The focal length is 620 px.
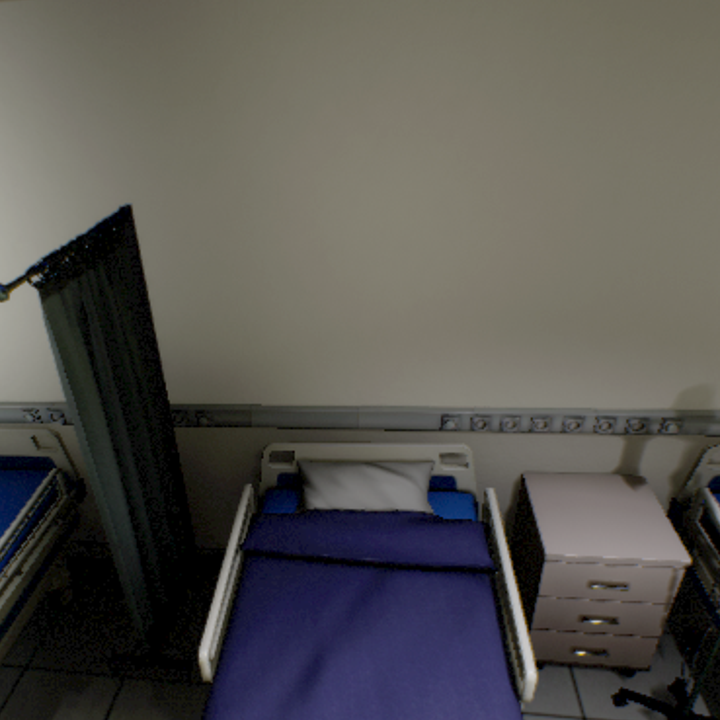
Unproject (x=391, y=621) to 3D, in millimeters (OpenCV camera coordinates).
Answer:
(109, 940, 2144)

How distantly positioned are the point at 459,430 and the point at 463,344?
39 centimetres

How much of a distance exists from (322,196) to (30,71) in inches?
46.1

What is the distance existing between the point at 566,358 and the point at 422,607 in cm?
120

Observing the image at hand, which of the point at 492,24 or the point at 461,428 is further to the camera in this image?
the point at 461,428

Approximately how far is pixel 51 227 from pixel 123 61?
2.34 feet

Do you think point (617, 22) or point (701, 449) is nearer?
point (617, 22)

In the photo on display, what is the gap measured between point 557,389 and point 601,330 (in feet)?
0.95

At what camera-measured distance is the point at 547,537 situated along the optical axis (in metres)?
2.51

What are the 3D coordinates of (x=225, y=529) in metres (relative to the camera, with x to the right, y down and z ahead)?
(-0.73, 0.93, 3.22)

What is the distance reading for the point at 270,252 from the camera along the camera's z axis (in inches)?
102

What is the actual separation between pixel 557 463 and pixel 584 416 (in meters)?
0.29

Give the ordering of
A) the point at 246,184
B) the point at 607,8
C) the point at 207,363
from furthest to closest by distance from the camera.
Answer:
1. the point at 207,363
2. the point at 246,184
3. the point at 607,8

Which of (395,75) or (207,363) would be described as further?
(207,363)

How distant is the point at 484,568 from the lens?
2.39 meters

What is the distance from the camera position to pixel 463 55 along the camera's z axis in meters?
2.32

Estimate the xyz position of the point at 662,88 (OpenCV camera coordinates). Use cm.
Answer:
(96, -85, 235)

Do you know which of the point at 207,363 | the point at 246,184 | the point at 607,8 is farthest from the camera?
the point at 207,363

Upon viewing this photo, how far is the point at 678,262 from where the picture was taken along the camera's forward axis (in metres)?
2.57

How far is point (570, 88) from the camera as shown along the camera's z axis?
235 cm

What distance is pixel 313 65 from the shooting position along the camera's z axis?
2.34m

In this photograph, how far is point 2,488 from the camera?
2.87 metres

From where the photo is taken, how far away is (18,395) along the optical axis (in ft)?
9.60
